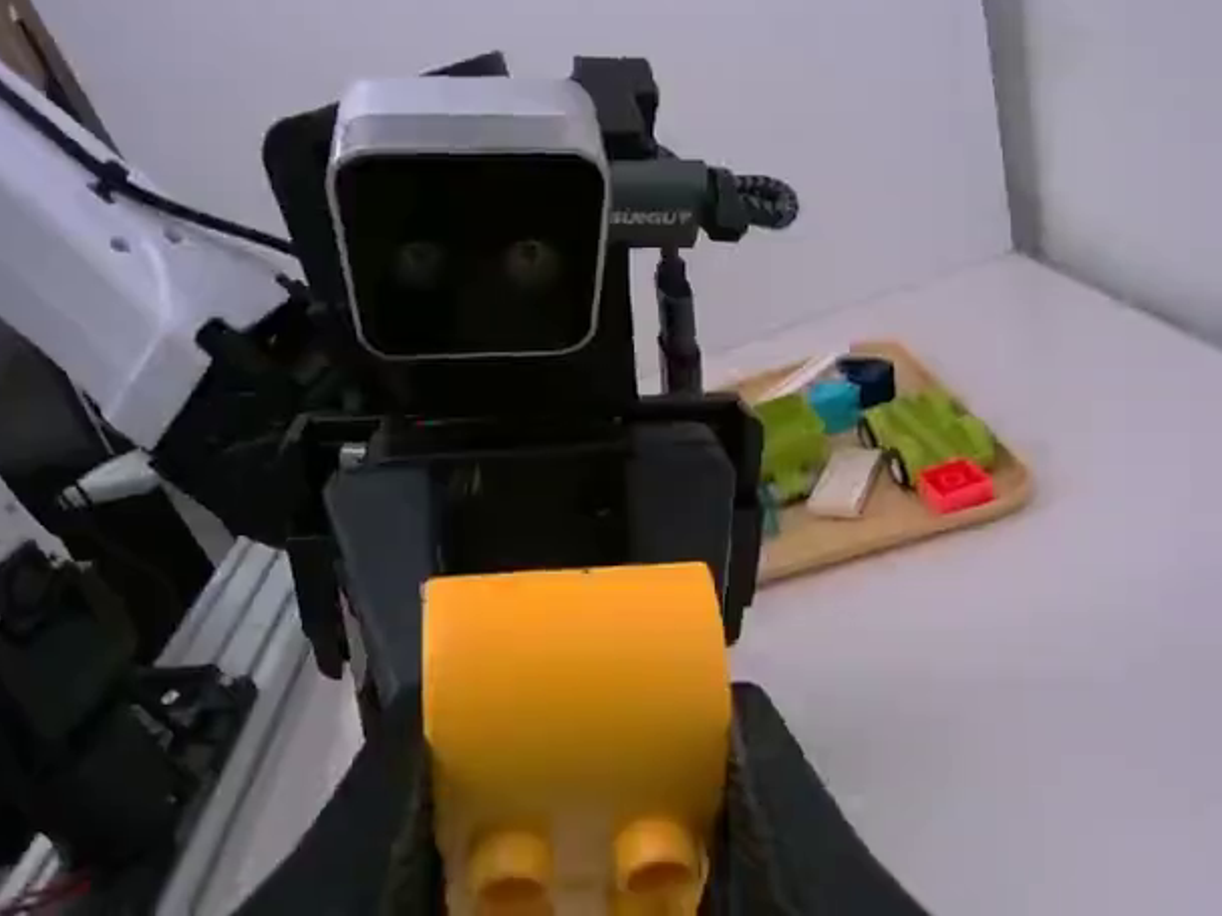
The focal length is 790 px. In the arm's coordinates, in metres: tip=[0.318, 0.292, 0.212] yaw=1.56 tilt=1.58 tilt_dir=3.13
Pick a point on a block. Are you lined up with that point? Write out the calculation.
Block: at (578, 697)
Spot straight below the gripper: (585, 731)
Gap right in the picture ≈ 0.003 m
Gap up in the picture ≈ -0.009 m, ignoring height (the point only appears above the landing spot because of the viewpoint)
Picture right, in the arm's axes = (cos(yaw), sin(yaw)) = (cos(1.56), sin(1.56)) = (0.011, 1.000)
Picture up, in the arm's axes = (-sin(yaw), cos(yaw)) = (-1.000, 0.011)
Move = gap right · picture right + gap up · picture up = 0.003 · (0.011, 1.000) + (-0.009) · (-1.000, 0.011) = (0.009, 0.003) m
New position = tip + move = (0.318, 0.292) + (0.009, 0.003) = (0.327, 0.295) m
Distance to move = √(0.009² + 0.003²) = 0.009 m
Lined up (within 0.02 m)? 0.009 < 0.02, so yes
